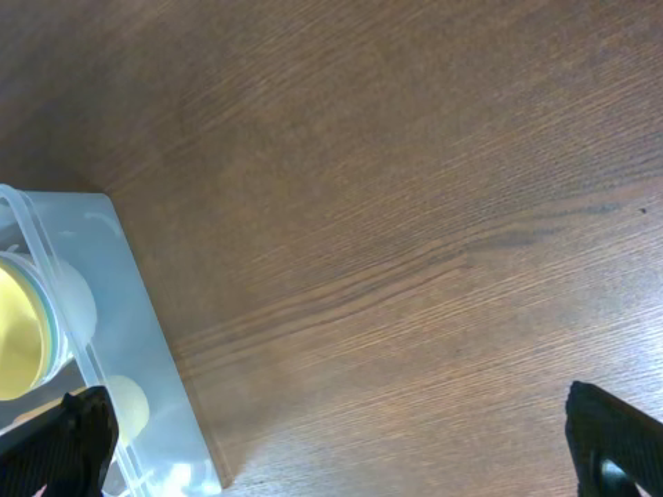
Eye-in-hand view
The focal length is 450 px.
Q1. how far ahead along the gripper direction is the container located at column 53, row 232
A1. 21.2 centimetres.

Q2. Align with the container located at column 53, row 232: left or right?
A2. Left.

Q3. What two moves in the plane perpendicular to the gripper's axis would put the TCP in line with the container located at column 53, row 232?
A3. Left 19.4 centimetres, down 4.8 centimetres.

